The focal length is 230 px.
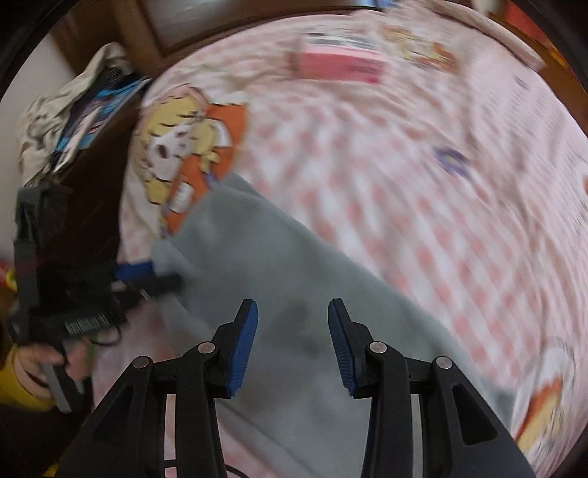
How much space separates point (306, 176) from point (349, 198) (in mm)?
46

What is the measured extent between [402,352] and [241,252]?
0.498ft

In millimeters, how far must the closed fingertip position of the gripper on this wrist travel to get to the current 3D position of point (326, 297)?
43

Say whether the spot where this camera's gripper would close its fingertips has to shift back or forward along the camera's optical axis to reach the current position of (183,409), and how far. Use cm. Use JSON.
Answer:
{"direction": "back", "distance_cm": 8.5}

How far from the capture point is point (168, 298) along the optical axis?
0.182 meters

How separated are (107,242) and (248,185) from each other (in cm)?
47.2

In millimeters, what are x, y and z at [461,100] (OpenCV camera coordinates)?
(285, -253, 246)

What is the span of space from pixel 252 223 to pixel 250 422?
177mm

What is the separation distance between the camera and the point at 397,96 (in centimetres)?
25.2

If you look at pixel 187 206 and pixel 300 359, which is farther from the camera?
pixel 187 206

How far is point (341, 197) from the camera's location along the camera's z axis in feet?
0.665

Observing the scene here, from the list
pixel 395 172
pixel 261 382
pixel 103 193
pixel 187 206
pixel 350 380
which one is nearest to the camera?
pixel 350 380

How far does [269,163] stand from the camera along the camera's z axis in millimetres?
225

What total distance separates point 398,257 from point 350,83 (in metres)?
0.260

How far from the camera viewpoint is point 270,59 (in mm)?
283

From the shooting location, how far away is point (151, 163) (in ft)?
0.892

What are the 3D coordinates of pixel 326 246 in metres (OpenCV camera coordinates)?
(0.025, -0.001, 0.179)

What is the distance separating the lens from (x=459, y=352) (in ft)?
0.412

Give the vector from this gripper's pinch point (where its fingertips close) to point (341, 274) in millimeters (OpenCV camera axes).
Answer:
(34, -17, 36)

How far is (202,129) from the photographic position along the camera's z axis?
258 millimetres

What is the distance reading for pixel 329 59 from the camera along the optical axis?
0.239m

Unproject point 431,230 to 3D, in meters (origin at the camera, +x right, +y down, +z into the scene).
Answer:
(0.128, -0.016, 0.184)

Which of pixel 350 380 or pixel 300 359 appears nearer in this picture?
pixel 350 380

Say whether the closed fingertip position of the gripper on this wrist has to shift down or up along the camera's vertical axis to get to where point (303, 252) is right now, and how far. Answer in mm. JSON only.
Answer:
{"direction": "up", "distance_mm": 32}

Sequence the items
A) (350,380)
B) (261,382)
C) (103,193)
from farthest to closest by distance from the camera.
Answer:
(103,193) → (261,382) → (350,380)

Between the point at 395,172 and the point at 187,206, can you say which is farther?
the point at 187,206

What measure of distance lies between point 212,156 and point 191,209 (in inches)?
2.70
